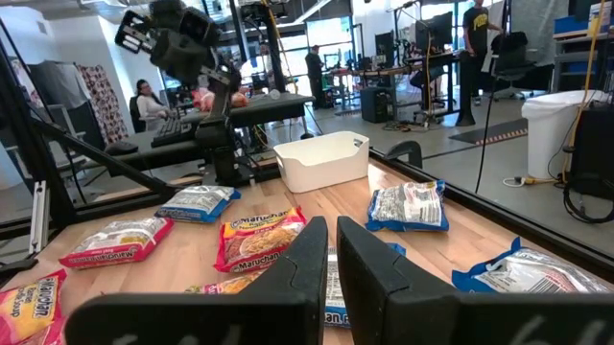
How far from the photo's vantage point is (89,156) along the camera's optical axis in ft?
2.140

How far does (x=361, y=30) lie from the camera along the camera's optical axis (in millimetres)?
4974

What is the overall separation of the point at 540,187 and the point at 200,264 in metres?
2.690

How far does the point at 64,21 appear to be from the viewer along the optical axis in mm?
4388

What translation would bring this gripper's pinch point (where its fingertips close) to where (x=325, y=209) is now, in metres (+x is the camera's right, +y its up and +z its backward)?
(0.027, -0.045, -0.453)

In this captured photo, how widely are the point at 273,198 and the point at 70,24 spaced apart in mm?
5473

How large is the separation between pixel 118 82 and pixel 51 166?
5.017 m

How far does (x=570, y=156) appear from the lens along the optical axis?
2.093 m

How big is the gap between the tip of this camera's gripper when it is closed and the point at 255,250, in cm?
32.3

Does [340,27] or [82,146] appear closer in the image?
[82,146]

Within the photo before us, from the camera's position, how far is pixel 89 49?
455.4 centimetres

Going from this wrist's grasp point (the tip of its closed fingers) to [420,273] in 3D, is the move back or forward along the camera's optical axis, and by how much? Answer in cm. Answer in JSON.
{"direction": "back", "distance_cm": 4.4}

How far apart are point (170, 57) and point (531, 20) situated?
18.428ft

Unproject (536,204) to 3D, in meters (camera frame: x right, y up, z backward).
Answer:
(1.586, -0.205, -2.092)

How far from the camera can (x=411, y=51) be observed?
15.312 feet

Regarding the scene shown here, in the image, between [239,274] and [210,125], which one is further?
[210,125]

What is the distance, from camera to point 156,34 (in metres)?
0.487

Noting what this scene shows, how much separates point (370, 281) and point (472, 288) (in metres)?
0.267

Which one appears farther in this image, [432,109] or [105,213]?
[432,109]

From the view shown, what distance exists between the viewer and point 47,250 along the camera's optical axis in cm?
57.4

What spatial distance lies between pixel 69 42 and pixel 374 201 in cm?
566.1

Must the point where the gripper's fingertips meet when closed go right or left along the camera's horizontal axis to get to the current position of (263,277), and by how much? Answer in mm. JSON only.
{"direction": "left", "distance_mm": 19}

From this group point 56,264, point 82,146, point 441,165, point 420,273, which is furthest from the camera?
point 441,165

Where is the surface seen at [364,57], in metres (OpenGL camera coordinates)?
(0.958, 1.900, -4.979)

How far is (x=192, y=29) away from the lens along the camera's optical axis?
0.515 m

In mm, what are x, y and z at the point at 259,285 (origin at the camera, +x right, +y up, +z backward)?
(-9, -22, -61)

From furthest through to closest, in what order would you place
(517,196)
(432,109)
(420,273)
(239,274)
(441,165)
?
(432,109) > (441,165) > (517,196) > (239,274) > (420,273)
